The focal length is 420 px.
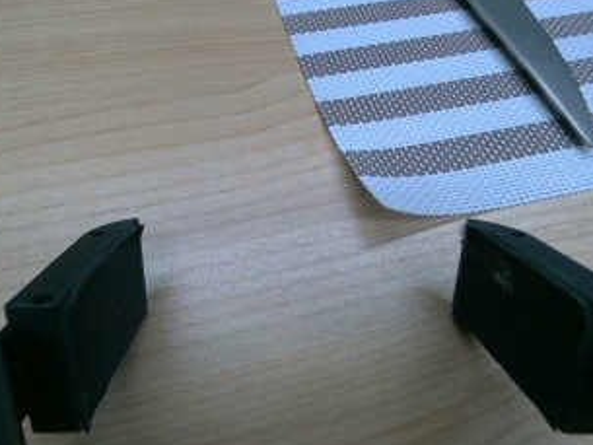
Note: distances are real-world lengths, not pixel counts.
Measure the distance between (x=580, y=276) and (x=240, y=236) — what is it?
0.07m

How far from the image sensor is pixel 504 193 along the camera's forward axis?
0.409 feet

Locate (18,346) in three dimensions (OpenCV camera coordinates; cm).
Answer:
(-4.1, 1.9, 5.9)

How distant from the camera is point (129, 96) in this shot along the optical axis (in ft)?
0.44

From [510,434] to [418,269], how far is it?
4.0 centimetres

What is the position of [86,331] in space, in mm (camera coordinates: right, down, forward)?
(-33, 17, 64)

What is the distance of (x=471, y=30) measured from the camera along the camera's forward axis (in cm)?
15.8

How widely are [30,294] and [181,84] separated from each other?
0.314 feet

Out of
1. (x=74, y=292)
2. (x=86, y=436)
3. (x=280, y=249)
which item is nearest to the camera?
(x=74, y=292)

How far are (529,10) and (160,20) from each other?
13.3cm

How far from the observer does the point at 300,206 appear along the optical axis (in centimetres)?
11.8

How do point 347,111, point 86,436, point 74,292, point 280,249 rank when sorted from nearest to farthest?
1. point 74,292
2. point 86,436
3. point 280,249
4. point 347,111

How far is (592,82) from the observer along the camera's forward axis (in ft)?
0.49

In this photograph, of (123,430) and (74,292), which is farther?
(123,430)

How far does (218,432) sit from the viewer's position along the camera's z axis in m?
0.09

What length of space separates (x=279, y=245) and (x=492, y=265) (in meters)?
0.05

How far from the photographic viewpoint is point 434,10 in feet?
0.53

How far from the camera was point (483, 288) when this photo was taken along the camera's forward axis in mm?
84

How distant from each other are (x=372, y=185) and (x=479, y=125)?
0.05 metres

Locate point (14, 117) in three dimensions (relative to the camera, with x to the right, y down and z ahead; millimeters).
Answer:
(-89, -33, 126)

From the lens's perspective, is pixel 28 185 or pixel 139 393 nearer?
pixel 139 393

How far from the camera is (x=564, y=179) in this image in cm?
12.9

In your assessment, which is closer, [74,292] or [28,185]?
[74,292]
